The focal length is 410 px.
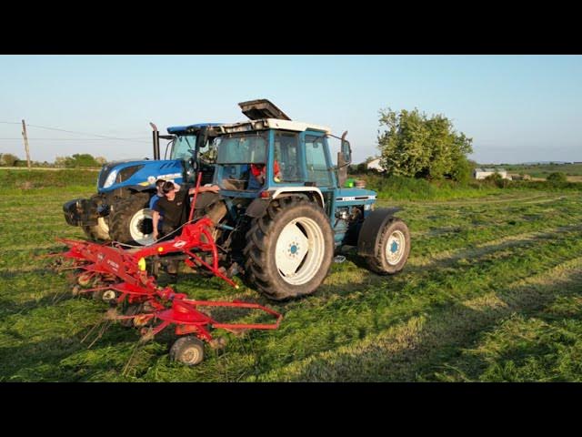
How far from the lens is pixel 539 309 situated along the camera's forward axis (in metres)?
5.09

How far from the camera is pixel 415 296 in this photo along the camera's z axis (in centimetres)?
541

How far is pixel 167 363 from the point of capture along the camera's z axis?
347cm

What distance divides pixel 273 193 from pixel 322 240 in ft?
3.31

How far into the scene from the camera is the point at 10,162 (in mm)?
46062

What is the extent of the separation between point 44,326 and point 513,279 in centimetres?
640

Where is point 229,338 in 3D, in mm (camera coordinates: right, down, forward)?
(-621, 1210, 4109)

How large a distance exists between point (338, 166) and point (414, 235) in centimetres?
528

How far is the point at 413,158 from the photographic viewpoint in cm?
2680

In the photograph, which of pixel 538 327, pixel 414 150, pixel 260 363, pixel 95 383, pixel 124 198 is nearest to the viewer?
pixel 95 383

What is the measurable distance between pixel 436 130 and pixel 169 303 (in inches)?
1037

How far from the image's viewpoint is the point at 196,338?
3.65 metres

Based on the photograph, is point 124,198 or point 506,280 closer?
point 506,280

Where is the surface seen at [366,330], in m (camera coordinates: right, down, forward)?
(0.81, 1.21, 4.36)

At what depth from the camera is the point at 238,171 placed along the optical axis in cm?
602

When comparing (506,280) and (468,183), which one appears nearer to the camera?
(506,280)

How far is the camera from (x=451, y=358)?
3752 mm

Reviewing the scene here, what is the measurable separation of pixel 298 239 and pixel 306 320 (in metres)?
1.34

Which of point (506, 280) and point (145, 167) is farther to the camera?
point (145, 167)

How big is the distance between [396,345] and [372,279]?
242 cm

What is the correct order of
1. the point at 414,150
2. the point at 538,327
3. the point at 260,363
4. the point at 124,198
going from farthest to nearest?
the point at 414,150
the point at 124,198
the point at 538,327
the point at 260,363

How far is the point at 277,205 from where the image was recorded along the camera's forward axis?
5.16 m

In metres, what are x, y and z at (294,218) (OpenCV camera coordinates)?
(0.04, -0.01, 5.12)
